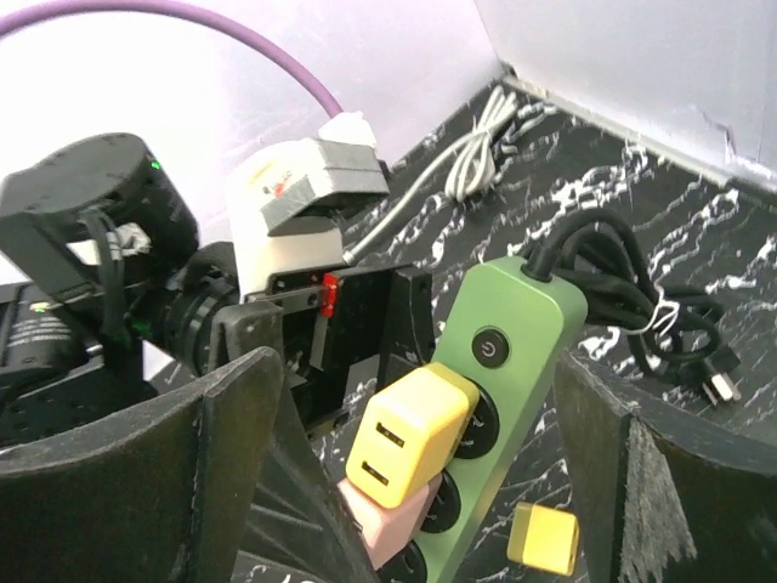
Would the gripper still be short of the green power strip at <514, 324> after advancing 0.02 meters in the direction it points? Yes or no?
yes

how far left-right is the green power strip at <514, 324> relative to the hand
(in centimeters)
3.7 centimeters right

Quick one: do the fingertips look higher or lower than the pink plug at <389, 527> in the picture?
higher

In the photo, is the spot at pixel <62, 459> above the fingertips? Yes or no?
no

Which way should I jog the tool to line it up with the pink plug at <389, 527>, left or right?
left

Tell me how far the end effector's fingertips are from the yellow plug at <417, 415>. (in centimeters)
roughly 4.2 centimeters

